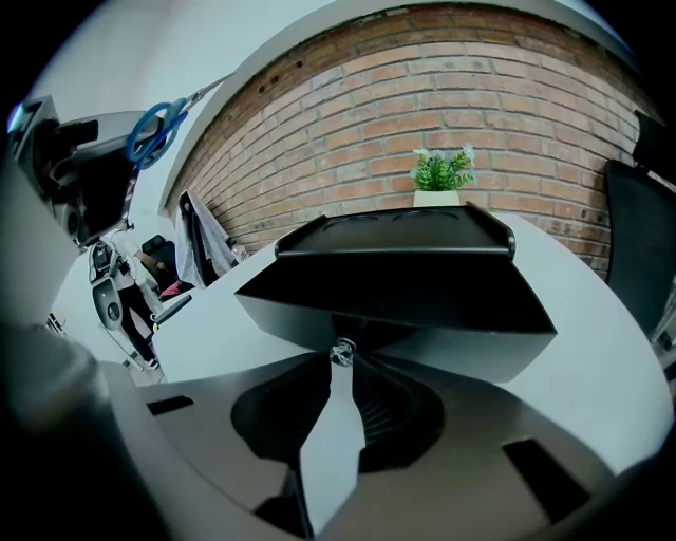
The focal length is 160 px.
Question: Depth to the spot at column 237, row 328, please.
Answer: I'd estimate 0.213 metres.

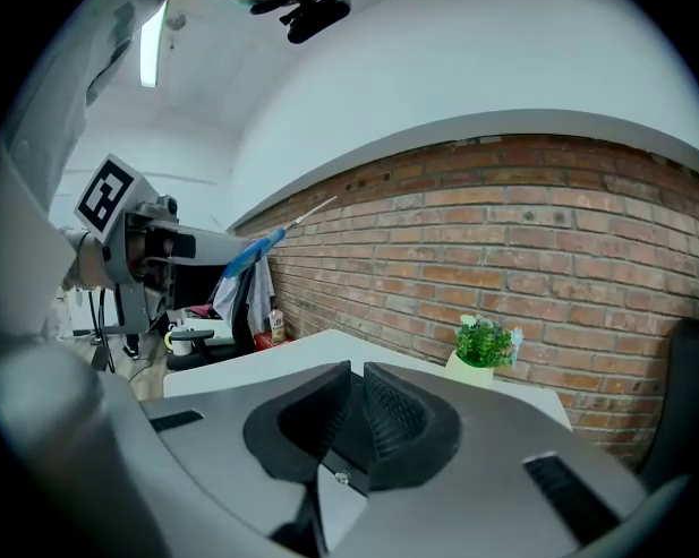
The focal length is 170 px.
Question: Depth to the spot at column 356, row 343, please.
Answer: I'd estimate 0.630 metres.

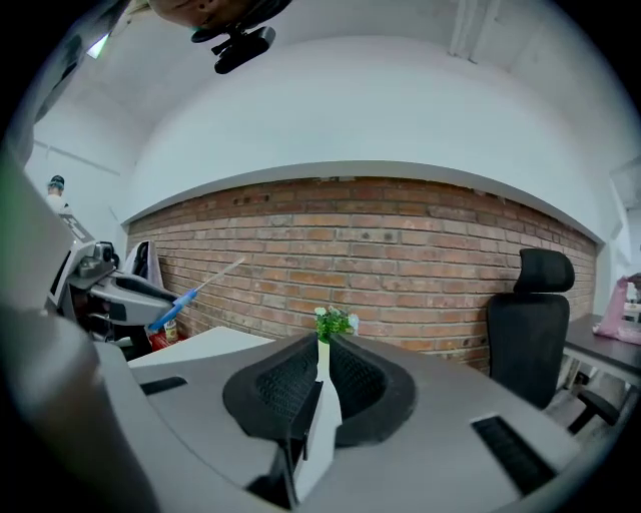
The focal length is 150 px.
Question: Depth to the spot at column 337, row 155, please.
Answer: I'd estimate 0.475 metres.

